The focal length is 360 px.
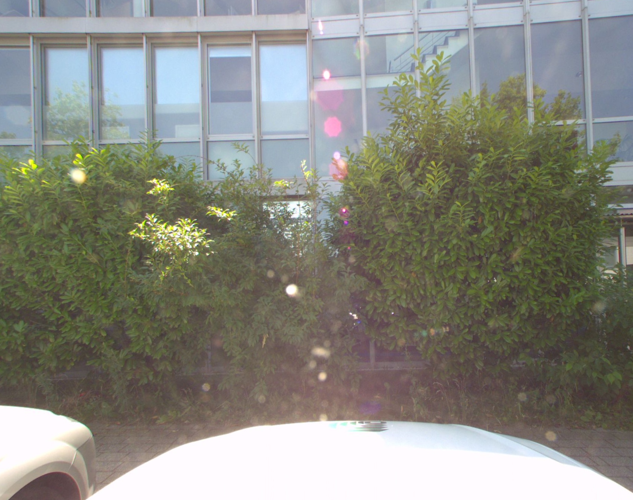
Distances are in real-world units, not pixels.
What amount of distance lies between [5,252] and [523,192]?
5570 mm

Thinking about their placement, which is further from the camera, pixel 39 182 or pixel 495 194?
pixel 39 182

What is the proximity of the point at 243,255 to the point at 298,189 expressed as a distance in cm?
119

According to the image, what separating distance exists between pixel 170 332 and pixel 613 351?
17.6ft

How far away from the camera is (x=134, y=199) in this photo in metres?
4.41

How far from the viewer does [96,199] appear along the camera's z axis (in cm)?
432

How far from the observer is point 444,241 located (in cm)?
360

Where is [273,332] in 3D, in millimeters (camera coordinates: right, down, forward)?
(-403, 792, 3526)

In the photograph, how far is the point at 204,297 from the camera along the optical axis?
3.49m

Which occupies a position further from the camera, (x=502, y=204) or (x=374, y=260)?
(x=374, y=260)

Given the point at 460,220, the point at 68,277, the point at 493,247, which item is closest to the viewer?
the point at 460,220

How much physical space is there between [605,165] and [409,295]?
2.61m

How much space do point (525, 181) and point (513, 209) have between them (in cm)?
43

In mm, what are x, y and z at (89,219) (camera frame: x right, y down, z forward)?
(-2458, -314, 4301)

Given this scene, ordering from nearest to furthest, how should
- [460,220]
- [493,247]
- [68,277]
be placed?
[460,220], [493,247], [68,277]

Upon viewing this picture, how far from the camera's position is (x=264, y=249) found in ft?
13.4

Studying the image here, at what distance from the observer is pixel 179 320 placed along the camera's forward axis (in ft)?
14.2

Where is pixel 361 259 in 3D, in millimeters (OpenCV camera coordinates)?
(550, 117, 4256)

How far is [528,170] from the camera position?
3541 millimetres

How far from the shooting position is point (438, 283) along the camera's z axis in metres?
3.66

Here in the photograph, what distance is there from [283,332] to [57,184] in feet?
9.90

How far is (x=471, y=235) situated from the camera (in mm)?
3669

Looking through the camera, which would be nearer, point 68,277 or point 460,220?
point 460,220
